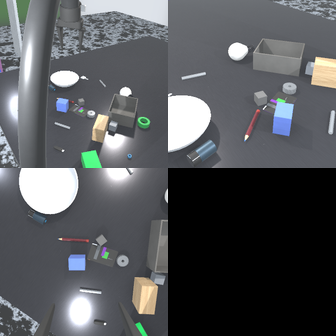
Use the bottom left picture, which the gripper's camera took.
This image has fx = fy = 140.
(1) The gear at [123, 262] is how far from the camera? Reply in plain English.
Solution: The gear at [123, 262] lies at roughly 41.9 centimetres from the camera.
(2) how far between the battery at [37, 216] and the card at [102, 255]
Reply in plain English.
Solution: The distance from the battery at [37, 216] to the card at [102, 255] is 22.4 centimetres.
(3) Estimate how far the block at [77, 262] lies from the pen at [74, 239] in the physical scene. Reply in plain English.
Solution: The vector from the pen at [74, 239] to the block at [77, 262] has a length of 7.4 centimetres.
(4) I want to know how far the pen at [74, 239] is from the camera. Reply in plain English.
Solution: The distance from the camera to the pen at [74, 239] is 41.8 centimetres.
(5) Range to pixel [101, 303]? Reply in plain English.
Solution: The camera sees pixel [101, 303] at a depth of 46.5 centimetres.
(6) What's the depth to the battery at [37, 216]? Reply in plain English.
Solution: Along the camera's viewing axis, the battery at [37, 216] is 39.2 centimetres out.
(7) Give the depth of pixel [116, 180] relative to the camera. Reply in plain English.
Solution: The camera sees pixel [116, 180] at a depth of 38.7 centimetres.
